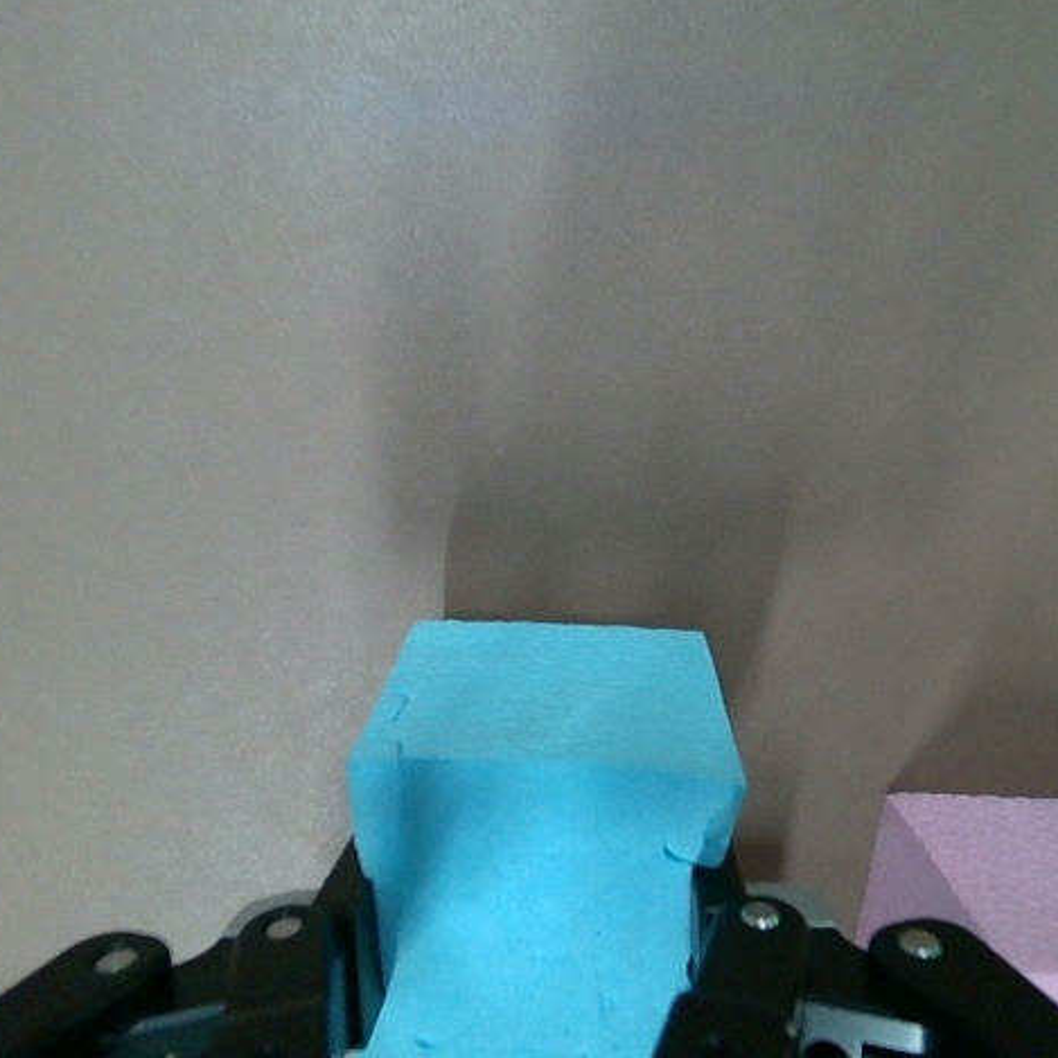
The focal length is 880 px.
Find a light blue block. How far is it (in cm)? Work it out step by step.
Location: (549, 774)
Edges: (357, 840), (729, 840)
Size in the image = 729 - 357 = 372 px
True size ≈ 5.4 cm
Distance from the camera = focal length · true size / size in the image = 880 · 5.4 / 372 = 12.8 cm
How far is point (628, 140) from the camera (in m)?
0.173
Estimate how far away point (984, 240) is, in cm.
18.2
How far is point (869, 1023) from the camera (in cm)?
10.2
